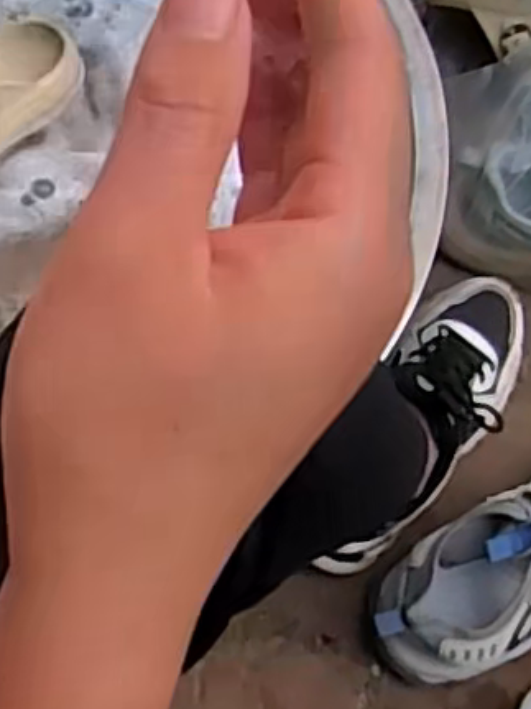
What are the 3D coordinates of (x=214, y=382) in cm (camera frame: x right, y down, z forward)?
(-0.9, 0.5, 16.9)

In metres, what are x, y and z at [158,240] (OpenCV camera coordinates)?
(-0.019, -0.020, 0.171)

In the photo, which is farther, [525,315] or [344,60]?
[525,315]

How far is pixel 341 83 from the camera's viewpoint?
0.606 ft

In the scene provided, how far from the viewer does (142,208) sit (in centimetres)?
17.0

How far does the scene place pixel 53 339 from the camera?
167 mm

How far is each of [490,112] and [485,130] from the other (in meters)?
0.017

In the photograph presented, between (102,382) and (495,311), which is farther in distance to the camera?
(495,311)

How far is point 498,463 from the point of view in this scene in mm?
771

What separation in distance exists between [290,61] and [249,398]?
0.309 ft

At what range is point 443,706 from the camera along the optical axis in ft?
2.347

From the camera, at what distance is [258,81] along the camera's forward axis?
0.758 ft

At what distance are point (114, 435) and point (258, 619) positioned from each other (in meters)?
0.592

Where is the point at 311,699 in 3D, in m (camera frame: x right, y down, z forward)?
(0.033, 0.244, 0.720)

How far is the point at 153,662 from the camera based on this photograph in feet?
0.620

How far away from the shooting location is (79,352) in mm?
167

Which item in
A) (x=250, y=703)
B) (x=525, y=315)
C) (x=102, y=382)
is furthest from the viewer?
(x=525, y=315)

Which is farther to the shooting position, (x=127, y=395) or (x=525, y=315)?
(x=525, y=315)

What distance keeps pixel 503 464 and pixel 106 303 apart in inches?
25.45

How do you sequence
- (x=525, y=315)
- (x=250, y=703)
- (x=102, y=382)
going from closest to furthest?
(x=102, y=382) < (x=250, y=703) < (x=525, y=315)

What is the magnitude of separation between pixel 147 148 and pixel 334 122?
0.126ft

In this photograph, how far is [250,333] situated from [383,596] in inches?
22.02

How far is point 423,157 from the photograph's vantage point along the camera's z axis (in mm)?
676
